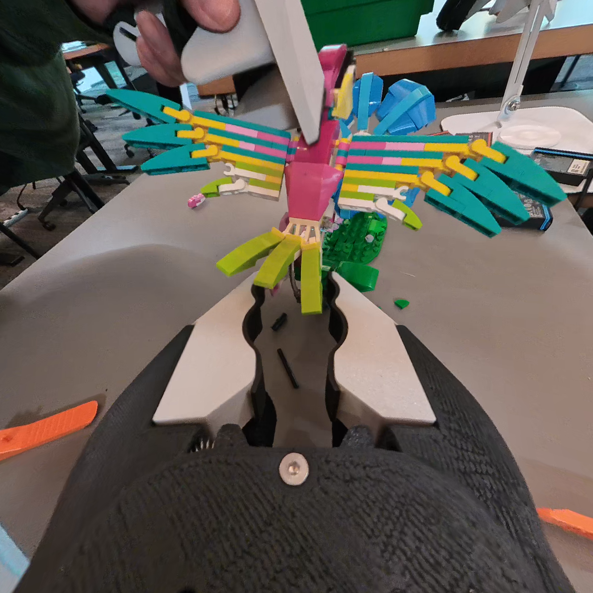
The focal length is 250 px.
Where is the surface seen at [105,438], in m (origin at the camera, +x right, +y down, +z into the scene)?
(-0.046, 0.034, 0.059)

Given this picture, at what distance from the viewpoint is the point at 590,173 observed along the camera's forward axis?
23.1 centimetres

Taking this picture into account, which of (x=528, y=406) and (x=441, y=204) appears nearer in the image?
(x=441, y=204)

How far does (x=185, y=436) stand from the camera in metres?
0.06

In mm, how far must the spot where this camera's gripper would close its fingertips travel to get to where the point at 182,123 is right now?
97

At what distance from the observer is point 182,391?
7.0 centimetres

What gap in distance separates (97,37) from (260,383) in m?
0.25

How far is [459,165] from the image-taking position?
3.96 inches

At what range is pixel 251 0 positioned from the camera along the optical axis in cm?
10.3

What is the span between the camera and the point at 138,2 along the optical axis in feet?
0.46

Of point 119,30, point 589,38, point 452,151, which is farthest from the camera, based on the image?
point 589,38

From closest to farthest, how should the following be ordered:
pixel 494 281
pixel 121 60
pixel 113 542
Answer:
pixel 113 542 → pixel 494 281 → pixel 121 60

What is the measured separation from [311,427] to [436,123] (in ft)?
1.56

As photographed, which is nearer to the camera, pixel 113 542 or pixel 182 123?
pixel 113 542

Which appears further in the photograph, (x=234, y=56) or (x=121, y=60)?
(x=121, y=60)

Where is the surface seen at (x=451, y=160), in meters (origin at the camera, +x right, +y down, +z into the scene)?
(0.063, -0.055, 0.101)

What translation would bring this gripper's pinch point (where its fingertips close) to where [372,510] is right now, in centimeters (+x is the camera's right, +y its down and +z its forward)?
(1.4, 5.2, -10.9)

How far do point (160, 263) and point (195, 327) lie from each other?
0.22 meters

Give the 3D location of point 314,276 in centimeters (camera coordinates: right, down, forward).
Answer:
(0.8, -0.9, 10.8)

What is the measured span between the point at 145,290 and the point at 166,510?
24.6cm

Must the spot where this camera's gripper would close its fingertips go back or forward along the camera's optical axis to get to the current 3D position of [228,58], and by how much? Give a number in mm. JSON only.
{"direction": "back", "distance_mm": 43}

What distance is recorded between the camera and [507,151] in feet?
0.32

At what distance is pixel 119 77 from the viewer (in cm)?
276.9

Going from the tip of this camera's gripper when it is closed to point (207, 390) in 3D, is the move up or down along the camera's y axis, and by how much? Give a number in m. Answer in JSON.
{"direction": "down", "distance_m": 0.040}

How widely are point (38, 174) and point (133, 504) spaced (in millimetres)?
330

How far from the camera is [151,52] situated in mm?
146

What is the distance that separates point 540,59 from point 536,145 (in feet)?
0.77
